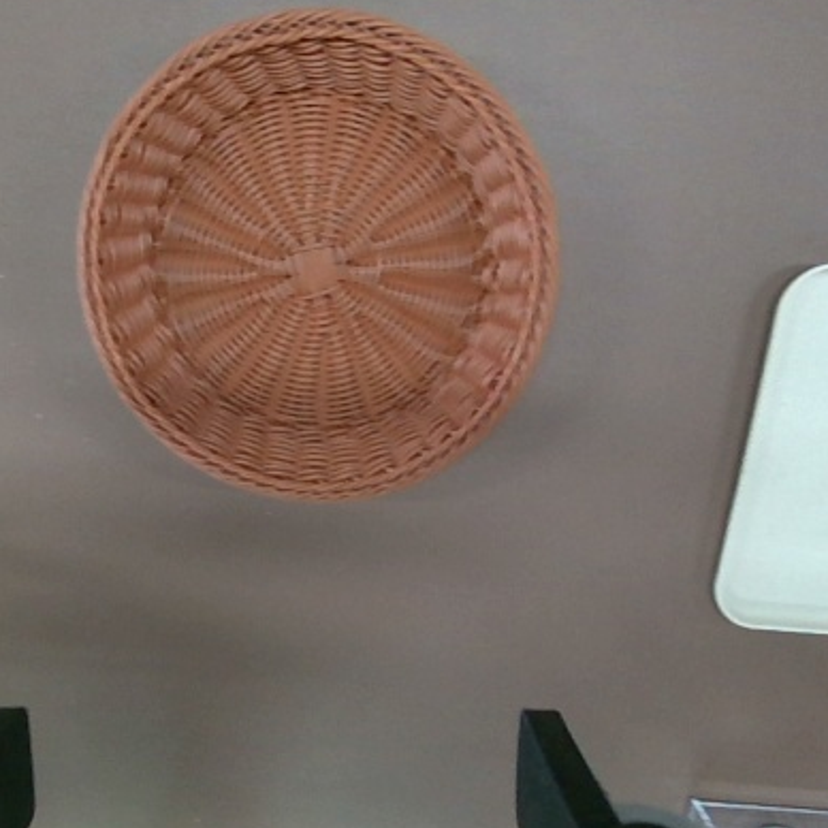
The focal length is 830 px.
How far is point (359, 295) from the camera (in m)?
0.56
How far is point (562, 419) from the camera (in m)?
0.58
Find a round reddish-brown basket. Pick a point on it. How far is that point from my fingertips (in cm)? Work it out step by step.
Where the fingertips would meet: pixel (281, 722), depth ≈ 16.3 cm
Round reddish-brown basket: pixel (321, 212), depth ≈ 54.4 cm
Forward = object depth − fingertip depth = 54.4 − 16.3 = 38.1 cm
Right of the fingertips ≈ -0.2 cm
Down from the fingertips ≈ -21.3 cm
Total distance = √(forward² + right² + down²) = √(38.1² + (-0.2)² + (-21.3)²) = 43.7 cm
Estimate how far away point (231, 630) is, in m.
0.64
